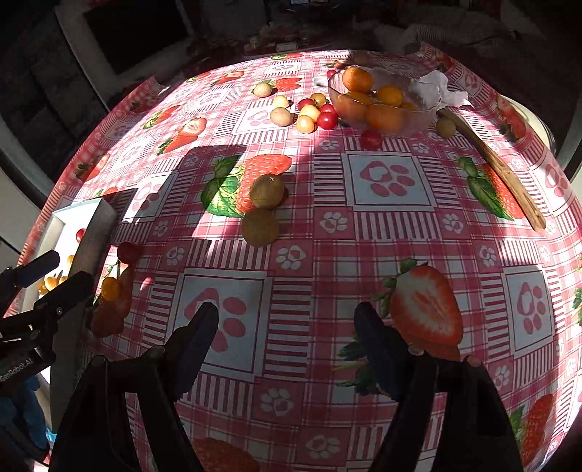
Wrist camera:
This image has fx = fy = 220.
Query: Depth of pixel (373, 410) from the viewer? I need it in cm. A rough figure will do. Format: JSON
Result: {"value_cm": 9}
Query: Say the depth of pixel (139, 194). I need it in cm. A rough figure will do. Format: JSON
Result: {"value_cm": 22}
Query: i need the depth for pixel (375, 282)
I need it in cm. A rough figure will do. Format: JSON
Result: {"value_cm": 13}
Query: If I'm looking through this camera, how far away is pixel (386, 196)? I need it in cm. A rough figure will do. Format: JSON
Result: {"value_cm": 16}
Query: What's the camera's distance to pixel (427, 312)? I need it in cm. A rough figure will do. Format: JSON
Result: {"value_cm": 11}
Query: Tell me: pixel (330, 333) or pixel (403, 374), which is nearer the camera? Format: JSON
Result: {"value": "pixel (403, 374)"}
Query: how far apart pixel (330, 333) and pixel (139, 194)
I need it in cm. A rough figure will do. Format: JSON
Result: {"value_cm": 25}
